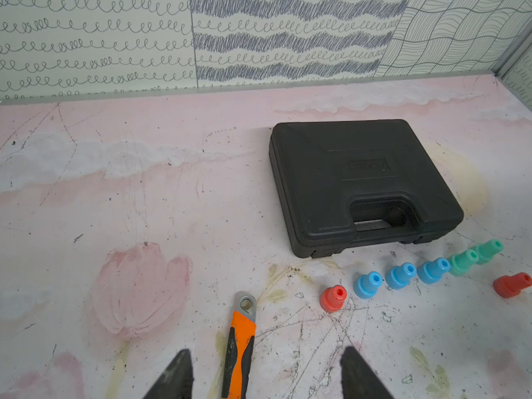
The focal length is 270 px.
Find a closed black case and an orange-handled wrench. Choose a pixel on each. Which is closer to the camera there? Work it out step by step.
Closed black case: pixel (361, 180), depth ≈ 36.2 cm
Orange-handled wrench: pixel (237, 373), depth ≈ 27.5 cm
Depths: 27.5 < 36.2
Closer: orange-handled wrench
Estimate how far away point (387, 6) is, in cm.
52.3
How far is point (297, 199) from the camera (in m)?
0.336
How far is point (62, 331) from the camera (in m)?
0.287
